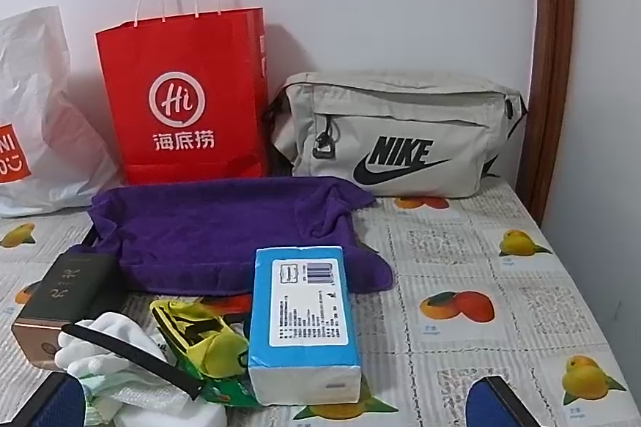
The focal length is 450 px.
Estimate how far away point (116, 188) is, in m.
0.658
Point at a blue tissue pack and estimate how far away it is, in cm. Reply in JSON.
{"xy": [301, 359], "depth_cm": 34.7}
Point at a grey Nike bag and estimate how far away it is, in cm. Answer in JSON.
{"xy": [427, 134], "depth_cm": 61.0}
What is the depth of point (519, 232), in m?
0.569
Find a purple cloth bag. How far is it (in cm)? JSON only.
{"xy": [175, 236], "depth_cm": 59.6}
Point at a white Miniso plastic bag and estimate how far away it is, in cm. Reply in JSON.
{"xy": [36, 157], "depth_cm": 59.6}
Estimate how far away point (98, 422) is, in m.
0.324
